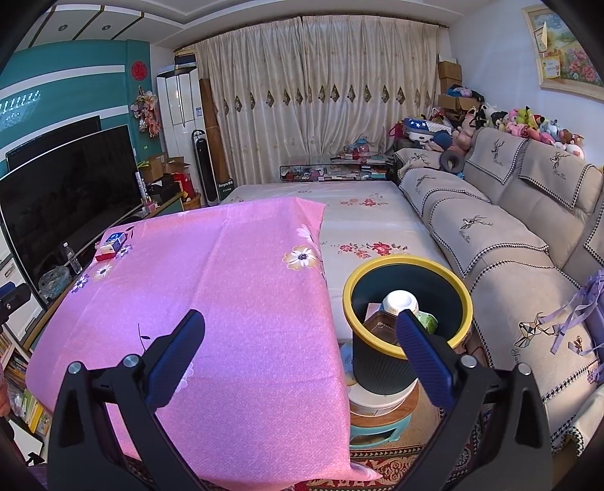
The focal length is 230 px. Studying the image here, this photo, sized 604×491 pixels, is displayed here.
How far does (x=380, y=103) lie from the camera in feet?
7.246

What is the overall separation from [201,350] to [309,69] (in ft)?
9.608

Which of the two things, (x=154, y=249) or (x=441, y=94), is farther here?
(x=441, y=94)

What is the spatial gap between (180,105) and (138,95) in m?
0.555

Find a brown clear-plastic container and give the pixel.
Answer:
(381, 325)

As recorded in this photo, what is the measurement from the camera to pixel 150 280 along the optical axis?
36.8 cm

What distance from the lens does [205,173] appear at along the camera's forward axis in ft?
7.853

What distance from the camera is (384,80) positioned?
6.680 ft

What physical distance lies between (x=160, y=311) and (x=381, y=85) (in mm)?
2894

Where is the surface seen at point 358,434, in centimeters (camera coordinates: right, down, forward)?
(15.4, 49.1, 44.8)

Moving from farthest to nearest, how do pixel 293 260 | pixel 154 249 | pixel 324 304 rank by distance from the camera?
pixel 154 249, pixel 293 260, pixel 324 304

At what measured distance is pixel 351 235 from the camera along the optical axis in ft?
4.700

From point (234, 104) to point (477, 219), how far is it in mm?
2818

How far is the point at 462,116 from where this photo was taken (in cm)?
161.1

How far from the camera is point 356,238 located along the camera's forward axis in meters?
1.408

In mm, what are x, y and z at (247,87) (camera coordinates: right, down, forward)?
(-648, -1967, 2298)

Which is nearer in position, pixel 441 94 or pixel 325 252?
pixel 325 252

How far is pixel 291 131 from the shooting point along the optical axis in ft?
8.715
